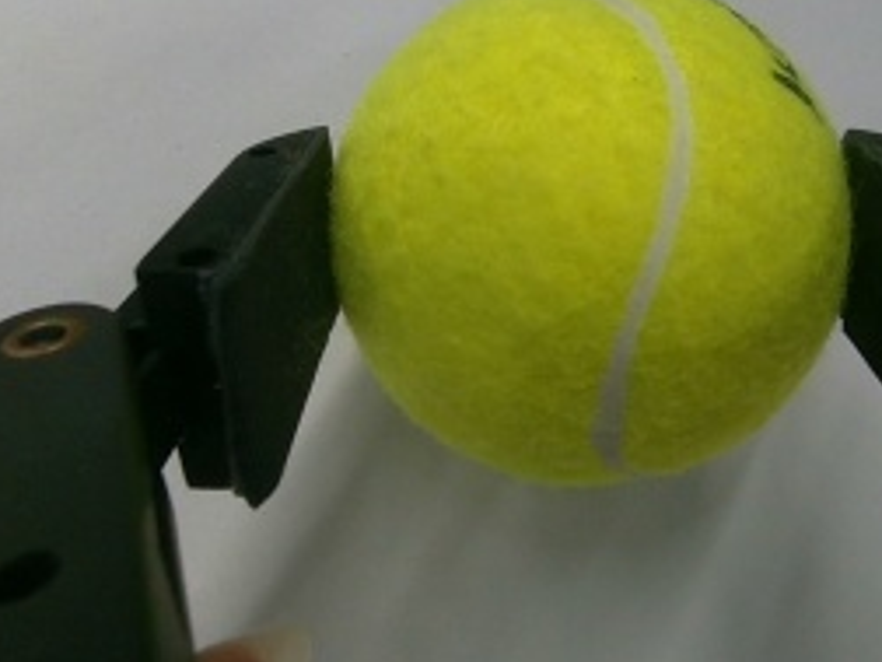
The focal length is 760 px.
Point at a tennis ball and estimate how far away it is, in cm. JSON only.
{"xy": [589, 208], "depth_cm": 6.6}
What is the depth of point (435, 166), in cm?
7.0
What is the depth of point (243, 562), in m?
0.11
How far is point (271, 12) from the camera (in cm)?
16.8
